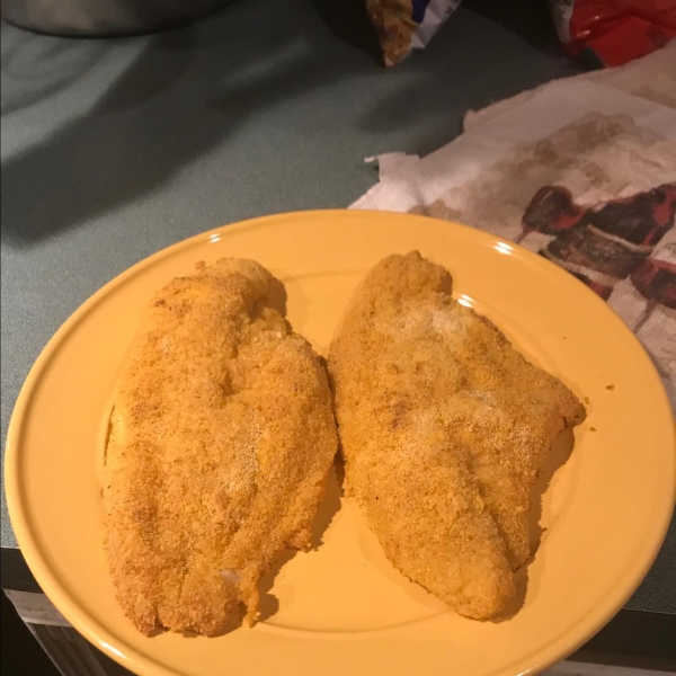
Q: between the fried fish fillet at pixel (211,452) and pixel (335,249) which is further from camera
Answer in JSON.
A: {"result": "pixel (335,249)"}
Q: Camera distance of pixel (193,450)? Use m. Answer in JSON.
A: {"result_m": 0.412}
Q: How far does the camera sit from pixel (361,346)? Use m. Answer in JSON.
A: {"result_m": 0.455}
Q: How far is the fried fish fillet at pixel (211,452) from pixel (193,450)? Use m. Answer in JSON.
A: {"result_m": 0.007}
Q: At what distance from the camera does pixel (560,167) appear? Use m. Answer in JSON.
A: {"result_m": 0.546}
